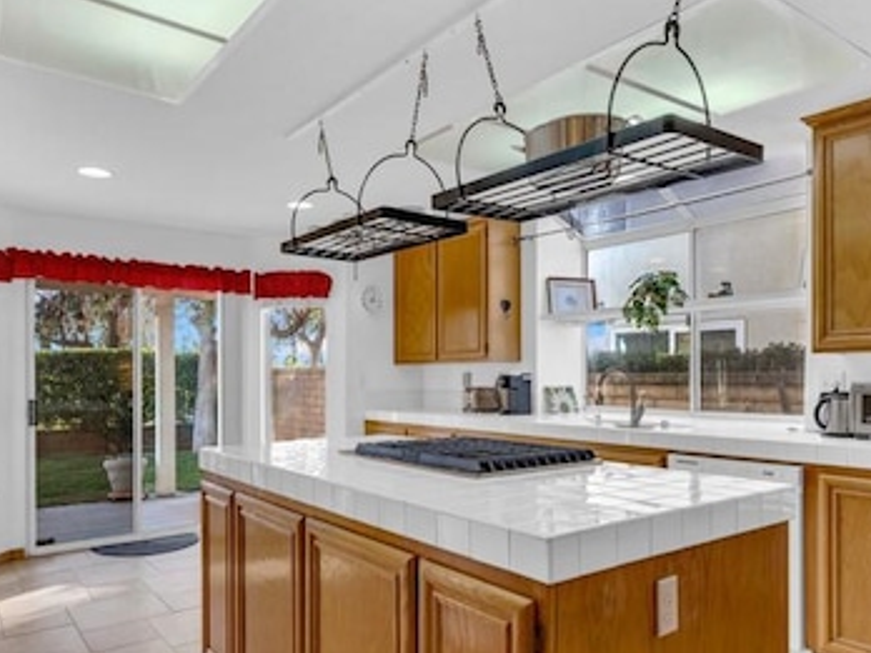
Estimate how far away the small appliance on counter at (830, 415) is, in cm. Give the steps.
Endpoints: (832, 389), (832, 436)
True span ~ 20.7 cm
Apparent span = 436 - 389 = 47 px
Focal length ~ 710 px
Distance = focal length * true span / apparent span = 710 * 20.7 / 47 = 312.7 cm
